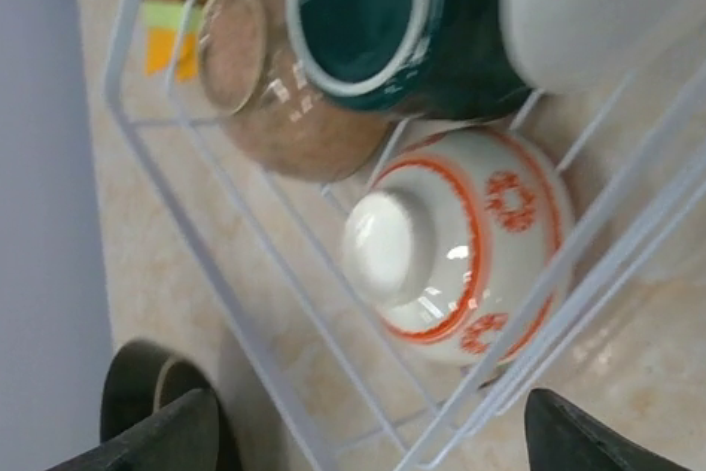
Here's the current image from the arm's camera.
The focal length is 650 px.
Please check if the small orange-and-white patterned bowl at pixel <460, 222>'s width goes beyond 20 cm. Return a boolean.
False
